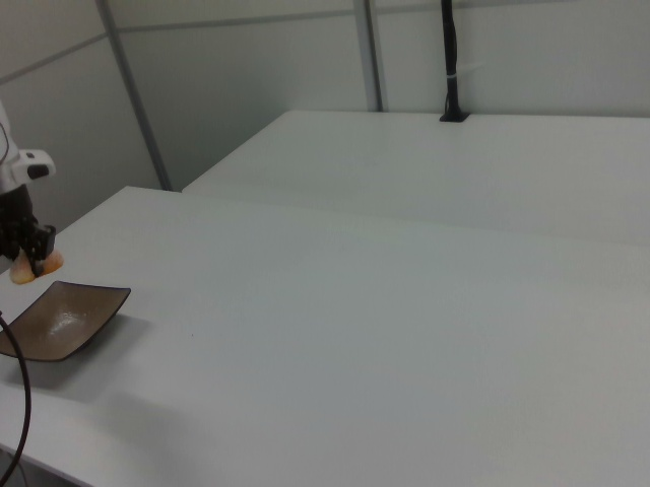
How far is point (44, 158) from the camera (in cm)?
101.3
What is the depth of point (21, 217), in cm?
101.6
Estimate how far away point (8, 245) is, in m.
1.056
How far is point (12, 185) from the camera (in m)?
0.978
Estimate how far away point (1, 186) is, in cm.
96.7
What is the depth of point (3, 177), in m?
0.963
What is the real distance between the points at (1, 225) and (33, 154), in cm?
13.4
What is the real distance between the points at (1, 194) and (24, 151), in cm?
8.5
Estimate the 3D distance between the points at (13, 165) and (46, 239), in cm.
13.7
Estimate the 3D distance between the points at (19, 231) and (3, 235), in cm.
3.2
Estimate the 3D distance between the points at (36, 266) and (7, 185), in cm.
17.1
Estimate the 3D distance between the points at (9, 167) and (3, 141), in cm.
6.8
